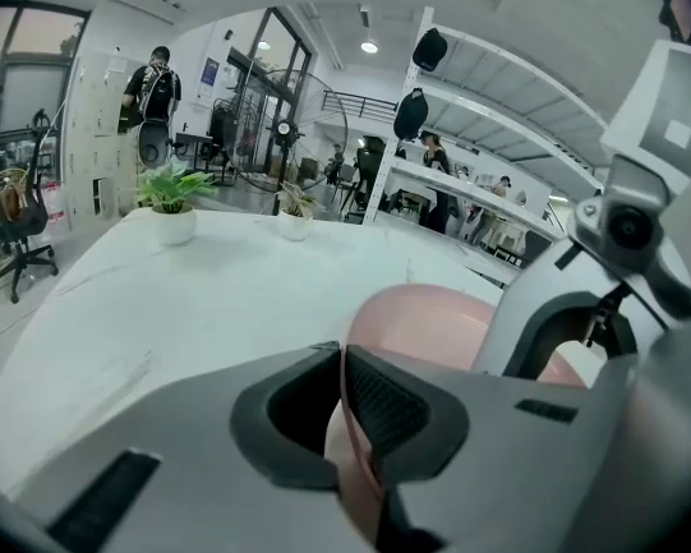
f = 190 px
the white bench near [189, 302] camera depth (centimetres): 13.7
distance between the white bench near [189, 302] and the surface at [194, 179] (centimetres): 15.0
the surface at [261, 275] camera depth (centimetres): 20.4
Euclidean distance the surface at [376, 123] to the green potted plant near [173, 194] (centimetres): 458.3
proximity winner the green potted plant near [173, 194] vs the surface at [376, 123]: green potted plant near [173, 194]
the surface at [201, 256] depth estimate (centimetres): 19.4
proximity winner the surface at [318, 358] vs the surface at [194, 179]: surface at [318, 358]
